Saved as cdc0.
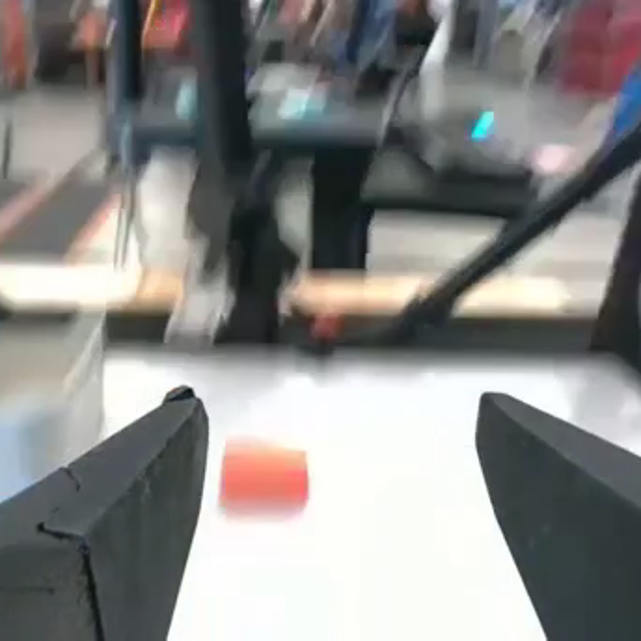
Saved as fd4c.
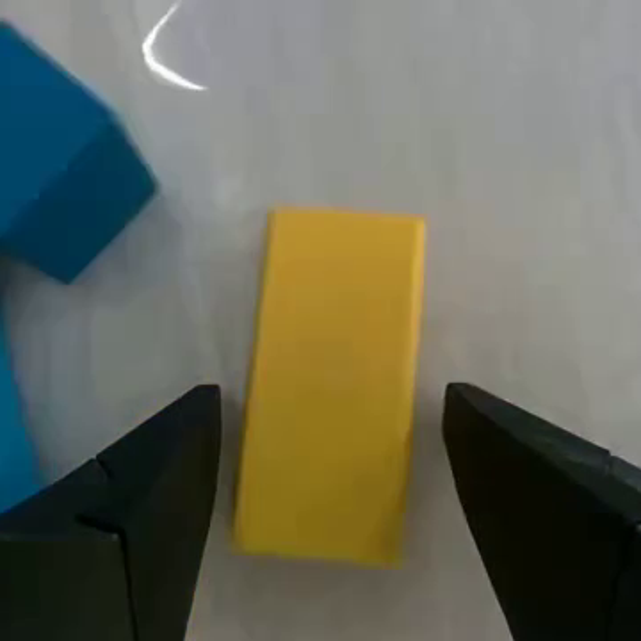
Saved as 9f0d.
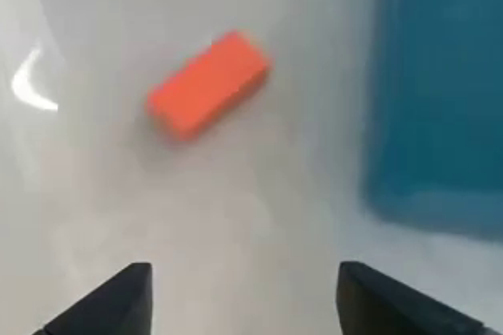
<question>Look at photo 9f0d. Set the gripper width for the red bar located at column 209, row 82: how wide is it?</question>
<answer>around 3 cm</answer>
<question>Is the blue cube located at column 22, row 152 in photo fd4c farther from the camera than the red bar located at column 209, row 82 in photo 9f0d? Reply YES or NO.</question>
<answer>NO</answer>
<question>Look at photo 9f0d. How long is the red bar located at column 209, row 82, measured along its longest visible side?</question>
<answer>around 6 cm</answer>
